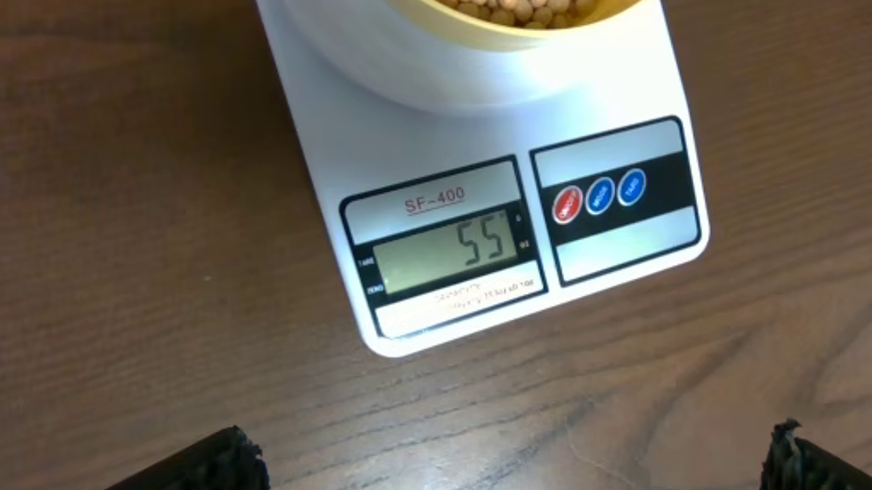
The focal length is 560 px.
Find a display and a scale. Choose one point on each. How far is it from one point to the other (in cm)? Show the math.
Display: at (469, 245), depth ≈ 21.0 cm
Scale: at (503, 208), depth ≈ 21.2 cm
Difference across the image ≈ 1.9 cm
Depth difference = 21.2 − 21.0 = 0.2 cm
Distance = √(difference across the image² + depth difference²) = √(1.9² + 0.2²) = 1.9 cm
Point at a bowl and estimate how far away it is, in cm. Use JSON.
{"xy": [457, 29], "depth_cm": 14.9}
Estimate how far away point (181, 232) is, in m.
0.20
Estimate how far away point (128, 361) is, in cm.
19.7
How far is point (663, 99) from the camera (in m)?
0.23
